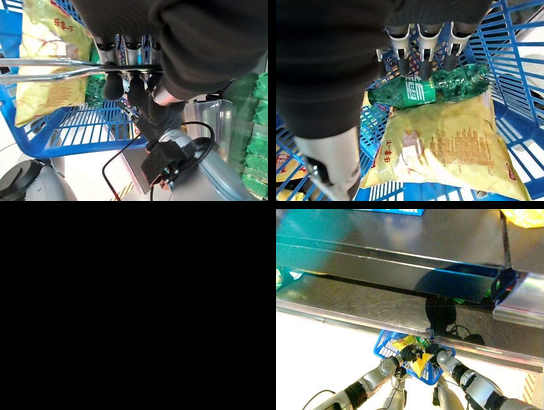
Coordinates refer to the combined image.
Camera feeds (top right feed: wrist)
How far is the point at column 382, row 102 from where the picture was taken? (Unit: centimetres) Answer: around 22.8 centimetres
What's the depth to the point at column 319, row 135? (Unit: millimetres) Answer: around 60 millimetres
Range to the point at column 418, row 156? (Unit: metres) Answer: around 0.192 metres
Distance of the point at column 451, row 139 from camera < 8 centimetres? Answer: no
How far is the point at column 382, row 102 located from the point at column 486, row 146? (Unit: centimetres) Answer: around 14.4 centimetres
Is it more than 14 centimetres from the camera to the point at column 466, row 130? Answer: yes
